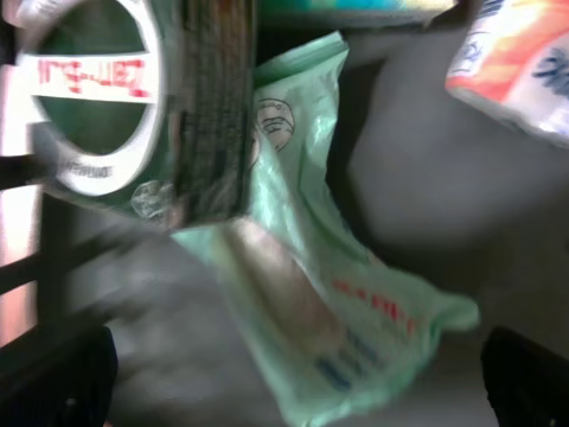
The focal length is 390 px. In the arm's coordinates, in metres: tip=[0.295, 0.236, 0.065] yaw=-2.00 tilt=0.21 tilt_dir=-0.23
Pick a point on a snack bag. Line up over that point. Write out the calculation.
Snack bag: pixel (560, 67)
Spot straight below the gripper: (294, 325)
Offset right in the picture ≈ 0.065 m
Offset up in the picture ≈ 0.069 m
Picture right, in the arm's axes = (cos(yaw), sin(yaw)) = (cos(-2.00), sin(-2.00)) = (-0.416, -0.909)
Picture up, in the arm's axes = (-sin(yaw), cos(yaw)) = (0.909, -0.416)
Move = offset right × picture right + offset up × picture up = 0.065 × (-0.416, -0.909) + 0.069 × (0.909, -0.416) = (0.036, -0.088) m
New position = tip + move = (0.295, 0.236) + (0.036, -0.088) = (0.331, 0.148) m
Length of the move = √(0.036² + (-0.088)²) = 0.095 m
Already lined up (within 0.02 m)? 0.095 ≥ 0.02, so no
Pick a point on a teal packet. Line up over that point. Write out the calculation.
Teal packet: pixel (344, 319)
Spot straight below the gripper: (294, 325)
Offset right in the picture ≈ 0.014 m
Offset up in the picture ≈ 0.003 m
Picture right, in the arm's axes = (cos(yaw), sin(yaw)) = (cos(-2.00), sin(-2.00)) = (-0.416, -0.909)
Picture up, in the arm's axes = (-sin(yaw), cos(yaw)) = (0.909, -0.416)
Move = offset right × picture right + offset up × picture up = 0.014 × (-0.416, -0.909) + 0.003 × (0.909, -0.416) = (-0.003, -0.014) m
New position = tip + move = (0.295, 0.236) + (-0.003, -0.014) = (0.292, 0.222) m
Length of the move = √((-0.003)² + (-0.014)²) = 0.014 m
Already lined up (within 0.02 m)? 0.014 < 0.02, so yes
